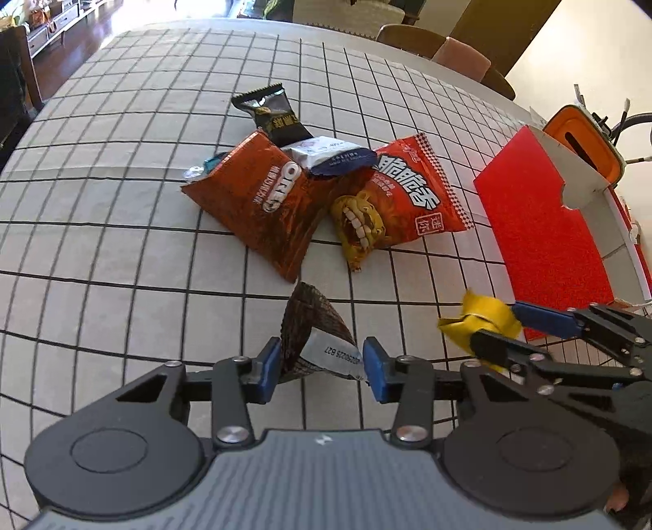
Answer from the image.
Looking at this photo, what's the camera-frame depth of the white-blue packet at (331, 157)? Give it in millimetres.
214mm
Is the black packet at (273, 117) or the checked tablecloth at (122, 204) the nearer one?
the checked tablecloth
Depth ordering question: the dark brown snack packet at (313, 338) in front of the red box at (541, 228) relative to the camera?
yes
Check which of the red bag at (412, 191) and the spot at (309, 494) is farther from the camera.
the red bag at (412, 191)
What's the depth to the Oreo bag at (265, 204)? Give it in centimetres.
19.7cm
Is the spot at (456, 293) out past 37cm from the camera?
no
